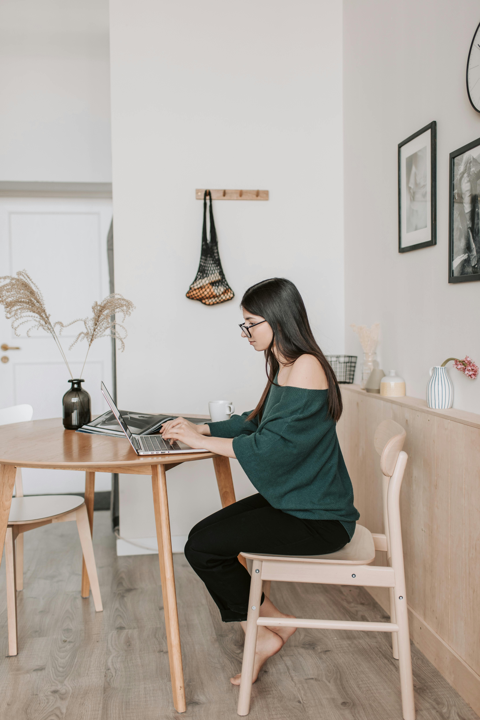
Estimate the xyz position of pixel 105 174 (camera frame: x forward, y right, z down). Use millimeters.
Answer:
(3240, -813, -1118)

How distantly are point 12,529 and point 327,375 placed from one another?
4.02ft

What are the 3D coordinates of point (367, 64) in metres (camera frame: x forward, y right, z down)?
(2.36, 0.56, -1.30)

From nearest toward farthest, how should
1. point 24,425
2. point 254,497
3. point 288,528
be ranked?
point 288,528
point 254,497
point 24,425

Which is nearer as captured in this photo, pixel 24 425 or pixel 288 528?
pixel 288 528

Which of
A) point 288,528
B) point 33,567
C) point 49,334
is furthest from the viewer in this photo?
point 49,334

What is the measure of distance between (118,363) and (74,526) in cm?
105

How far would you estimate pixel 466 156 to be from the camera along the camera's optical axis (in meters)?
1.60

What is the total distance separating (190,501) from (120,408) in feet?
1.94

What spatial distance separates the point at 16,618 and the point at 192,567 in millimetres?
754

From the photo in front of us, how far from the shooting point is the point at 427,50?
1.82 m

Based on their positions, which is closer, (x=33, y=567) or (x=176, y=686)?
(x=176, y=686)

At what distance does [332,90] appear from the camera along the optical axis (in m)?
2.70

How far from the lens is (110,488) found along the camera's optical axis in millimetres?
3369

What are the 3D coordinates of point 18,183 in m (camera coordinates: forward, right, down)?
(3.20, -1.32, -1.06)

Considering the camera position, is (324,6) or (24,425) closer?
(24,425)

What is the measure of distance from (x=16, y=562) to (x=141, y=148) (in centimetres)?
194

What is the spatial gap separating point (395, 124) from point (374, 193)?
305 mm

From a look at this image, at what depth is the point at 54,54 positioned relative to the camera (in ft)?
10.4

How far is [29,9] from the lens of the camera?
314cm

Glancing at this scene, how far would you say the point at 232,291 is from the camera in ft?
8.70

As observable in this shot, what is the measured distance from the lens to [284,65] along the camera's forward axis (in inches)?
105

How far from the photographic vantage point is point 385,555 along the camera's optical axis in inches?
84.0
